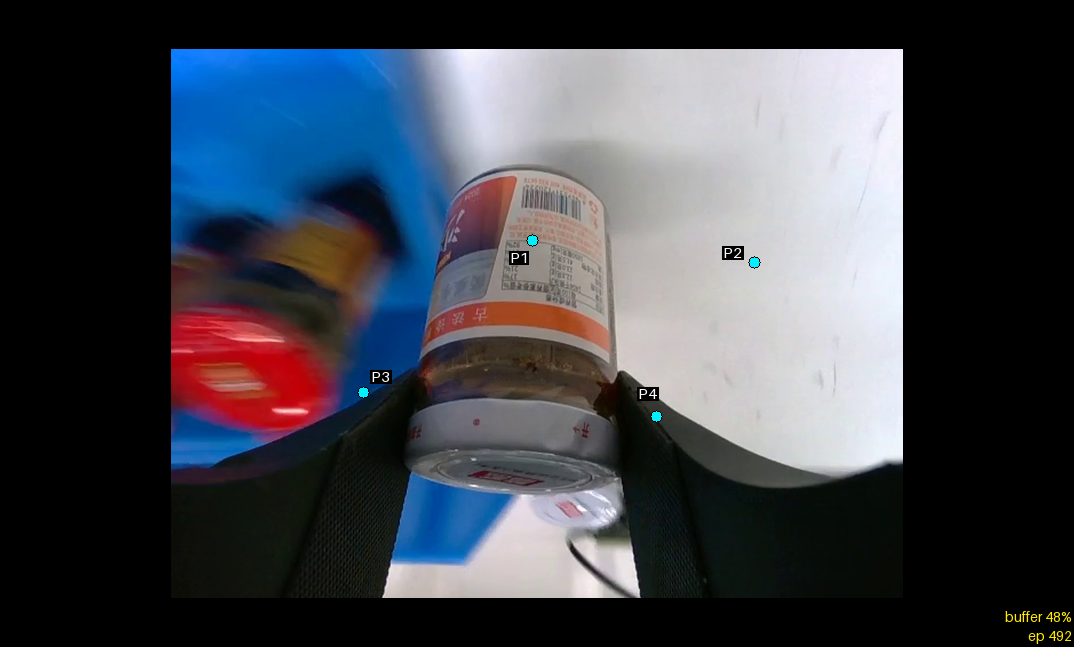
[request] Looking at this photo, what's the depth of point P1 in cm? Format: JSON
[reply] {"value_cm": 13.2}
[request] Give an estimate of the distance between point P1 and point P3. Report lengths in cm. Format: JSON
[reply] {"value_cm": 17.5}
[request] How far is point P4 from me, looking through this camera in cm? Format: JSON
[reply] {"value_cm": 10.2}
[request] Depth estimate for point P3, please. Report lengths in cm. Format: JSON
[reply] {"value_cm": 26.2}
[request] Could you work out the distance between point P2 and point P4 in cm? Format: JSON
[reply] {"value_cm": 21.6}
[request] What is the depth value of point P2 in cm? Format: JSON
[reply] {"value_cm": 27.9}
